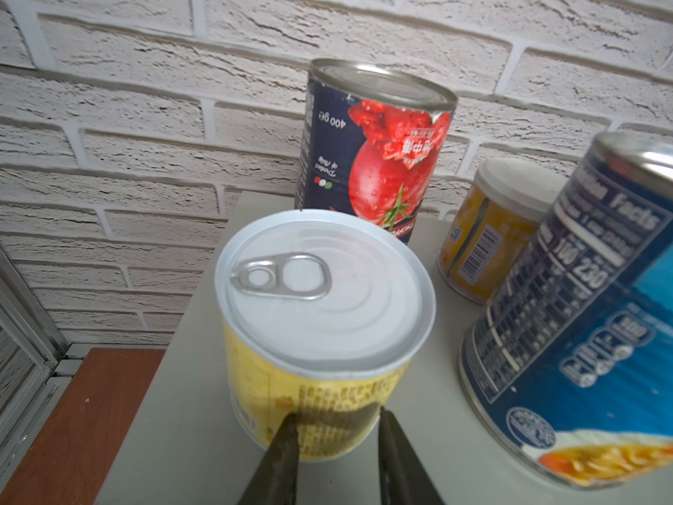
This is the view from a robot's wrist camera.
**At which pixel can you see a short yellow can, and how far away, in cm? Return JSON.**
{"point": [319, 314], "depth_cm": 8.5}

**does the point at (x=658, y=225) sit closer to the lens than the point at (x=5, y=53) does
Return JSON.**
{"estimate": true}

